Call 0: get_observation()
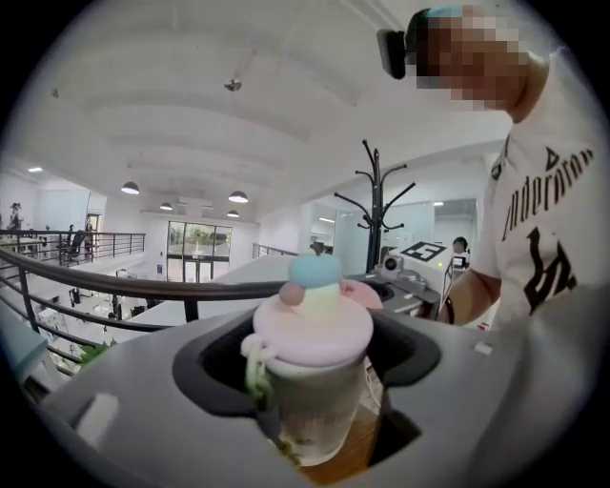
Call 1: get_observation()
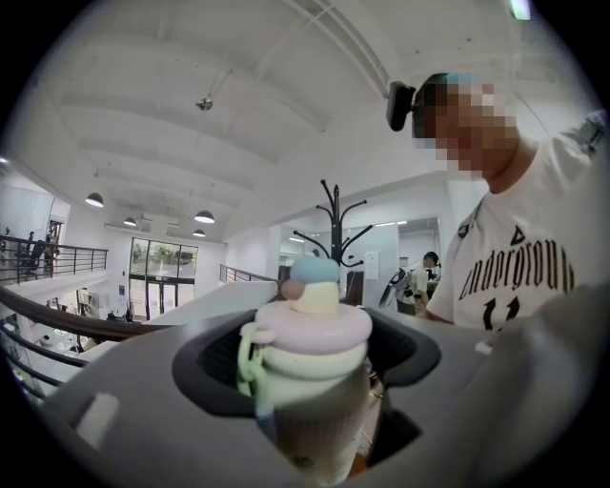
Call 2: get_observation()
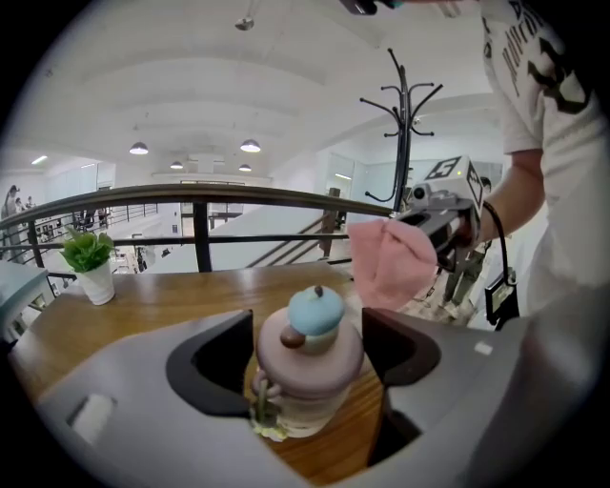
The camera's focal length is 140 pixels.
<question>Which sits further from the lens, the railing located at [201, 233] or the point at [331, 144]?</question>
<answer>point at [331, 144]</answer>
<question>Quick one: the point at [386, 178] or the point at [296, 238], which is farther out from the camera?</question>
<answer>point at [386, 178]</answer>
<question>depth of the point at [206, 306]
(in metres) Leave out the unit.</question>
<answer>0.28</answer>
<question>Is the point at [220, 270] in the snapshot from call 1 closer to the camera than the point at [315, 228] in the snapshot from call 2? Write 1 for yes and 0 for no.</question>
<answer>0</answer>
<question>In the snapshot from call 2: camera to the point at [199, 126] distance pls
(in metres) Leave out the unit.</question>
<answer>3.05</answer>
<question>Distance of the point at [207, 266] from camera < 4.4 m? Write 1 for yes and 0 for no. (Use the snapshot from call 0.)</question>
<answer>0</answer>
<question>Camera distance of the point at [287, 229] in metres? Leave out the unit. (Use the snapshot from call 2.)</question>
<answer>2.26</answer>
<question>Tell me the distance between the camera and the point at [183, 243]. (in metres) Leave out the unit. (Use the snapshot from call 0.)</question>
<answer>5.29</answer>
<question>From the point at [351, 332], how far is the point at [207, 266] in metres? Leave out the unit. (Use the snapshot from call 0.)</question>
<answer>7.56</answer>
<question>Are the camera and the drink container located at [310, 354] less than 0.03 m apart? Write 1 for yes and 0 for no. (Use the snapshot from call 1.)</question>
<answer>0</answer>
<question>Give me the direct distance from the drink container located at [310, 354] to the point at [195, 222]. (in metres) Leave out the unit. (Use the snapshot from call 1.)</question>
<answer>6.65</answer>
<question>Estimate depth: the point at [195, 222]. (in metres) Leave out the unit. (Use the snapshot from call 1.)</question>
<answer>4.92</answer>
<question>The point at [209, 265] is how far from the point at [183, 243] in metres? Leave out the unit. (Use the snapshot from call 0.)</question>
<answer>1.55</answer>
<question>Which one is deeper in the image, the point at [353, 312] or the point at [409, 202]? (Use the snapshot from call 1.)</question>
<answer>point at [409, 202]</answer>
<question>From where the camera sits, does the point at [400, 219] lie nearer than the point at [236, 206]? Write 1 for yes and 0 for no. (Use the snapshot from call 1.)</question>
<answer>1</answer>
